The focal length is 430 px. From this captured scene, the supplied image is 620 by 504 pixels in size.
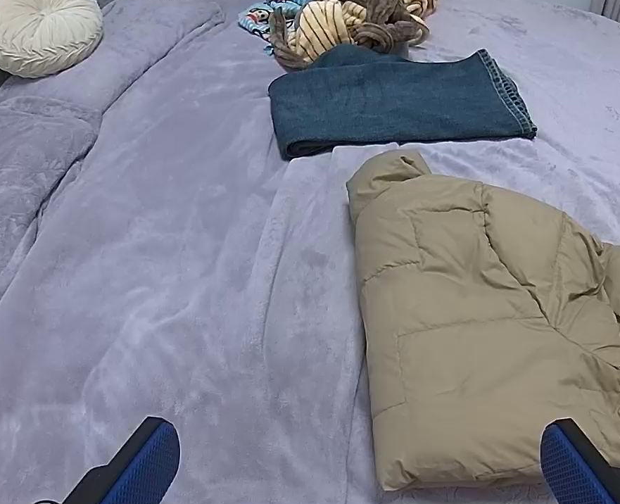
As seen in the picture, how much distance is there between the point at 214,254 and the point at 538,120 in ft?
1.983

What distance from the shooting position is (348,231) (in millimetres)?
533

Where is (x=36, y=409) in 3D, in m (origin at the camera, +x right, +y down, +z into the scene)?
(-0.311, 0.164, 0.393)

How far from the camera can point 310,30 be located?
76.7 cm

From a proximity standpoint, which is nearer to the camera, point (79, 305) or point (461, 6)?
point (79, 305)

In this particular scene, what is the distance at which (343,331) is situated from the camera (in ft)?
1.450

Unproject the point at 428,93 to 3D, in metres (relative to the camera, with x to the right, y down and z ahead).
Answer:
(0.200, -0.281, 0.703)

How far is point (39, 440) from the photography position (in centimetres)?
37.0

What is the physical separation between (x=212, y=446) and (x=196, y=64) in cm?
75.3

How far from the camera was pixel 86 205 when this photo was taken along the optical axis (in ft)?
1.941

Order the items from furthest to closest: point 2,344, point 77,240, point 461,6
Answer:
point 461,6, point 77,240, point 2,344

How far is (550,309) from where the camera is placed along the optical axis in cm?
33.0

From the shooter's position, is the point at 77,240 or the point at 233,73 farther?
the point at 233,73

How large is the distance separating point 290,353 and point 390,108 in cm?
45.1

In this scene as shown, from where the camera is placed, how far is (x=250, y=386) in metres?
0.401

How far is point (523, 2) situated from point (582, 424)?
4.565 feet

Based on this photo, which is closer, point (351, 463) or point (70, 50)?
point (351, 463)

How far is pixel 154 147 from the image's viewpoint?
0.666 m

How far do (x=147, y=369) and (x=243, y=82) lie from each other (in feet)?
1.874

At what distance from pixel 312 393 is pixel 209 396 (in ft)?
0.335

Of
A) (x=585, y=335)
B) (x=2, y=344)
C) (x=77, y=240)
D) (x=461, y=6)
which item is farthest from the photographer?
(x=461, y=6)

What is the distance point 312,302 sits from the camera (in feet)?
1.535

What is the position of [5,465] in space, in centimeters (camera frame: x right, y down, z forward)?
(-34.8, 22.1, 35.2)
